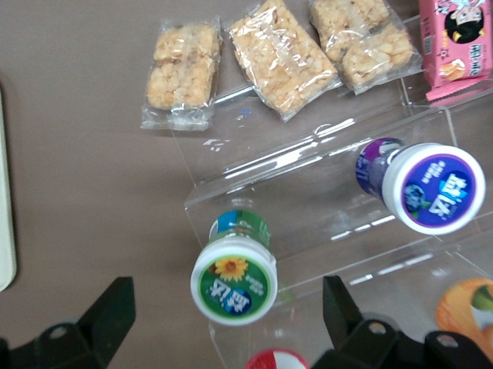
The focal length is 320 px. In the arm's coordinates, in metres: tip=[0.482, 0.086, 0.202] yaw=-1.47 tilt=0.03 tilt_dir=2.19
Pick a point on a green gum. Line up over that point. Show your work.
Green gum: pixel (234, 279)
Spot straight below the gripper: (238, 243)
Error right in the picture ~ -0.002 m
Error up in the picture ~ -0.021 m
Picture right, in the arm's axes = (cos(yaw), sin(yaw)) = (cos(-1.47), sin(-1.47)) = (0.101, -0.995)
Picture up, in the arm's axes = (-sin(yaw), cos(yaw)) = (0.995, 0.101)
Move = error right * picture right + error up * picture up = -0.002 * (0.101, -0.995) + (-0.021) * (0.995, 0.101) = (-0.021, 0.000) m
Goal = tip + move = (0.482, 0.086) + (-0.021, 0.000) = (0.461, 0.086) m
Distance to move = sqrt((-0.021)**2 + 0.000**2) = 0.021 m
Lined up before moving (within 0.02 m)? 0.021 >= 0.02, so no
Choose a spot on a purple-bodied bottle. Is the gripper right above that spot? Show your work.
Purple-bodied bottle: pixel (424, 184)
Spot straight below the gripper: (238, 243)
Error right in the picture ~ 0.110 m
Error up in the picture ~ 0.036 m
Picture right, in the arm's axes = (cos(yaw), sin(yaw)) = (cos(-1.47), sin(-1.47)) = (0.101, -0.995)
Picture up, in the arm's axes = (-sin(yaw), cos(yaw)) = (0.995, 0.101)
Move = error right * picture right + error up * picture up = 0.110 * (0.101, -0.995) + 0.036 * (0.995, 0.101) = (0.047, -0.106) m
Goal = tip + move = (0.482, 0.086) + (0.047, -0.106) = (0.529, -0.020) m
Distance to move = sqrt(0.047**2 + (-0.106)**2) = 0.116 m
Lined up (within 0.02 m)? 0.116 >= 0.02, so no
